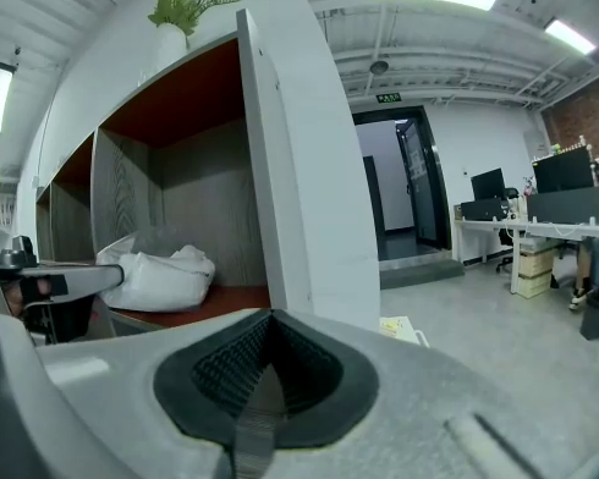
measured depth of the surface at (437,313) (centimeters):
152.3
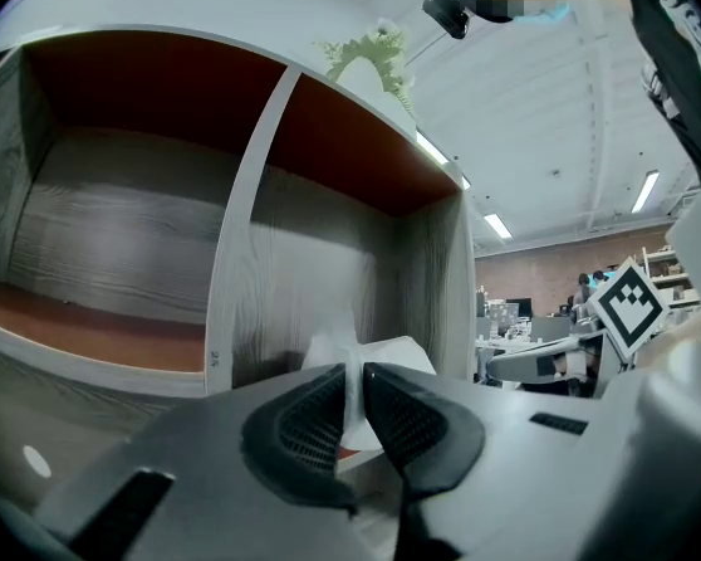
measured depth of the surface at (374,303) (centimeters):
28.2
